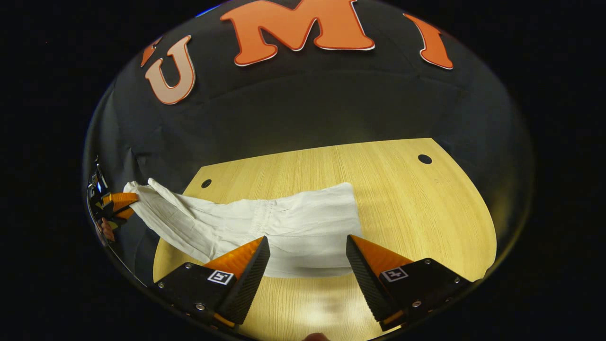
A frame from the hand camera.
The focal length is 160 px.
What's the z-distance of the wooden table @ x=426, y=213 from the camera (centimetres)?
27.6 cm
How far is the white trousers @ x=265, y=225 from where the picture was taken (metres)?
0.323 m
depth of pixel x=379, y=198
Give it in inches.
13.8 in
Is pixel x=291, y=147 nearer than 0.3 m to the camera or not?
No
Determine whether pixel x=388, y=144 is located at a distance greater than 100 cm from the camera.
No
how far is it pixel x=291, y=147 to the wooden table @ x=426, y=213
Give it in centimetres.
51.4 cm
